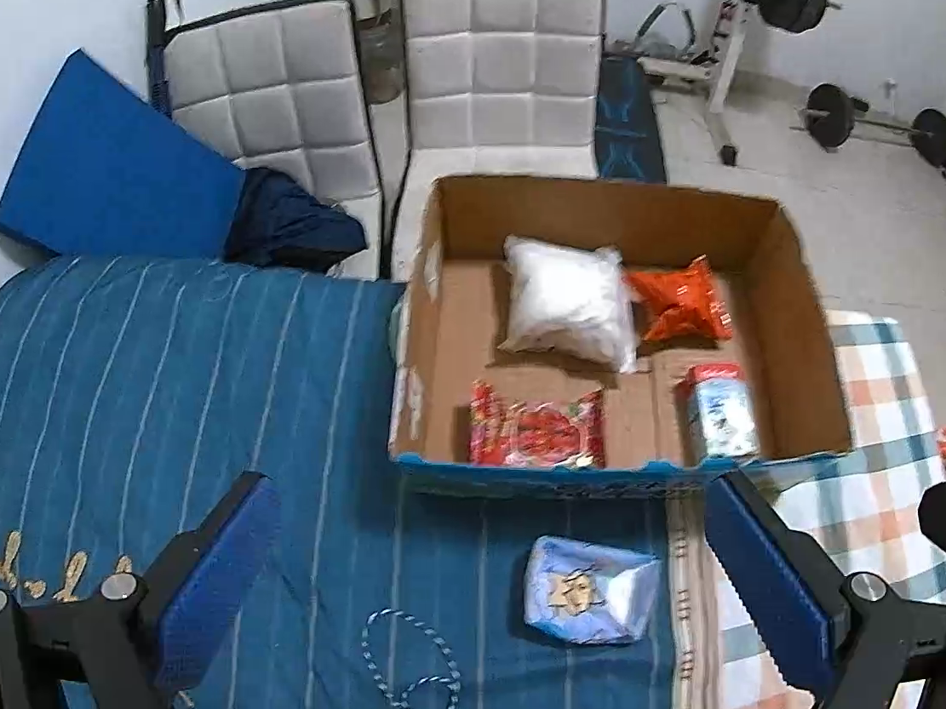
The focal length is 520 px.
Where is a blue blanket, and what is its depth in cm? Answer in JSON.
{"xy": [114, 391], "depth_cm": 41.6}
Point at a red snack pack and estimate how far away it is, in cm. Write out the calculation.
Position in the image: (512, 434)
Endpoints: (471, 422), (601, 427)
Size in the image = √((601 − 471)² + (427 − 422)²) = 130 px
True size ≈ 10.4 cm
Depth = focal length × true size / size in the image = 520 × 10.4 / 130 = 41.6 cm
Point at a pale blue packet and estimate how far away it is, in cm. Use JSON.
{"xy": [582, 591], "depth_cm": 34.1}
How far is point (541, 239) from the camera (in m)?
0.49
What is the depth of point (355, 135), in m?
0.89
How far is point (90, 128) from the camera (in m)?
0.55
